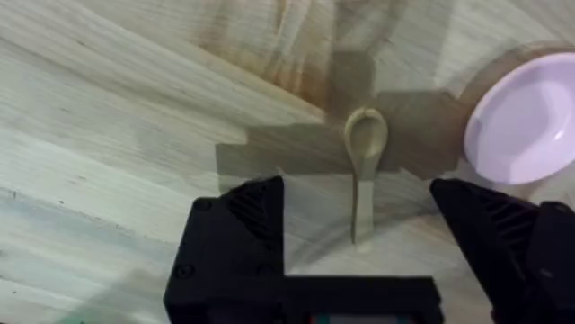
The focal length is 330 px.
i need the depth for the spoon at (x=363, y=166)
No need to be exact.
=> 21cm
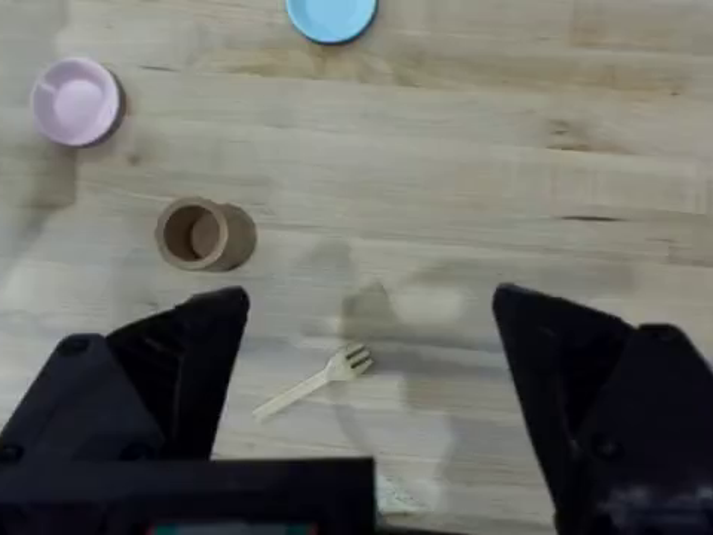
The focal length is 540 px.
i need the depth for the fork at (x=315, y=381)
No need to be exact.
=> 47cm
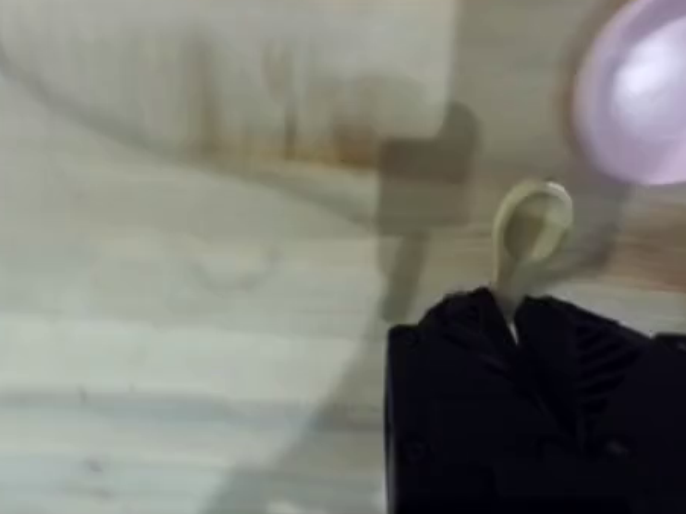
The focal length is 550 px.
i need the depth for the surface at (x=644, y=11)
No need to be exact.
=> 19cm
